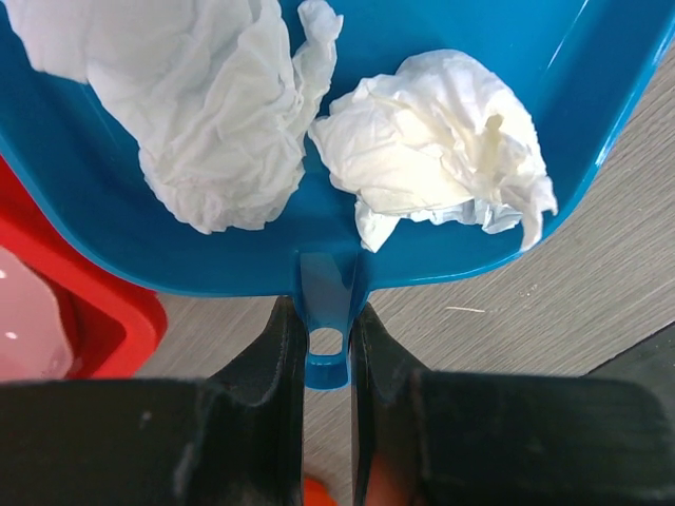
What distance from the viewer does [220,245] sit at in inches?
4.31

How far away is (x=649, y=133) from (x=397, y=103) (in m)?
0.18

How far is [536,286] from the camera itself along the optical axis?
246mm

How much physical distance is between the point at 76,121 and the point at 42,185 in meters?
0.02

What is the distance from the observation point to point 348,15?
8.7 cm

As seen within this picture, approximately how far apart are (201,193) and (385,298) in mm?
179

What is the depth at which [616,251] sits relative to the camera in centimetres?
23.2

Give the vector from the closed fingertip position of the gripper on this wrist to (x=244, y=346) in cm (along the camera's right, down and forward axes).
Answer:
(-6.1, 4.4, 13.4)

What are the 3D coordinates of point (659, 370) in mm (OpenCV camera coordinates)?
(213, 76, 271)

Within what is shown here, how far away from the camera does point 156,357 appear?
0.965 ft

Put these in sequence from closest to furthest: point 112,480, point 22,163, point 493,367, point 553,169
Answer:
point 112,480 → point 22,163 → point 553,169 → point 493,367

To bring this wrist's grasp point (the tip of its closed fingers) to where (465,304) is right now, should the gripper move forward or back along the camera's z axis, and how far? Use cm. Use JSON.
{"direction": "forward", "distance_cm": 10.6}

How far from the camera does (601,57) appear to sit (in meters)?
0.08

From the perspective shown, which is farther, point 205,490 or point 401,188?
point 401,188

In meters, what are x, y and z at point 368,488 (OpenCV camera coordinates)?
(0.005, 0.041, 0.073)

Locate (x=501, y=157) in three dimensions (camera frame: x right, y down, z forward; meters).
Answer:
(0.031, -0.018, 0.078)

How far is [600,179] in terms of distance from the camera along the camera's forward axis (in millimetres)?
212

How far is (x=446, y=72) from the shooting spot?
8.0 centimetres

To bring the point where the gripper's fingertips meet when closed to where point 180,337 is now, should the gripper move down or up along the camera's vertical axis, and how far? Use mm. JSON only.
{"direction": "down", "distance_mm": 38}

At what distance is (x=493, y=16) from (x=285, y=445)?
0.09 m

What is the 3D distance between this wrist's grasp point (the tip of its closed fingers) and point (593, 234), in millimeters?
167

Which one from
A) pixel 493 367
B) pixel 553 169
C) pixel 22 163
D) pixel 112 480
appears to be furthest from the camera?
pixel 493 367

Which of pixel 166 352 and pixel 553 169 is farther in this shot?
pixel 166 352

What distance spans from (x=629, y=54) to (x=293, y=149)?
67 millimetres

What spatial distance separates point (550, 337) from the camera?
265 mm

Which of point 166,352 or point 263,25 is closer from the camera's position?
point 263,25

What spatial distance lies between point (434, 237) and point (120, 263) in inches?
3.01
